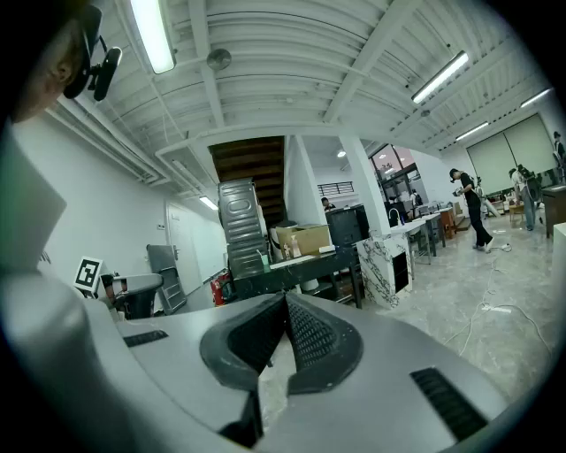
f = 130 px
**Question:** camera to the point at (x=276, y=112) distance pls
Give it in m. Use a full sentence.
**Answer:** The camera's distance to the point at (x=276, y=112) comes out to 1.7 meters.

**Question:** So how far is the point at (x=309, y=271) from the point at (x=271, y=157), in m? Use a full sentence.
**Answer:** A string stretched from the point at (x=309, y=271) to the point at (x=271, y=157) would measure 2.2 meters.

**Question:** Along the viewing direction, how far away is the point at (x=219, y=262), in m? Use a full sentence.
**Answer:** The estimated depth of the point at (x=219, y=262) from the camera is 4.6 meters.

